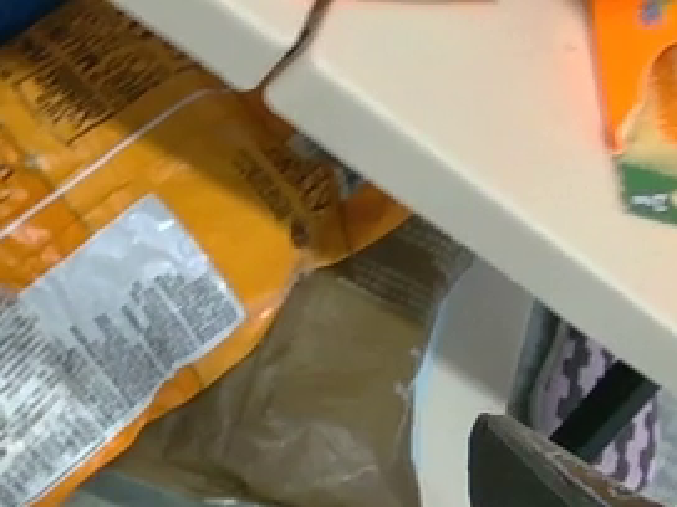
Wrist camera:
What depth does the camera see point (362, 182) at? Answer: ~40.3 centimetres.
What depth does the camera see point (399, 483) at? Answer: ~40.7 centimetres.
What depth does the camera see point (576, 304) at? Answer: ~27.1 centimetres.
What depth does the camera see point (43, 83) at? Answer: ~36.8 centimetres.
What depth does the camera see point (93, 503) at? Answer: ~39.8 centimetres.
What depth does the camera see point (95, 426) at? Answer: ~34.8 centimetres.
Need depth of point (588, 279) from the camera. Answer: ~26.2 centimetres.
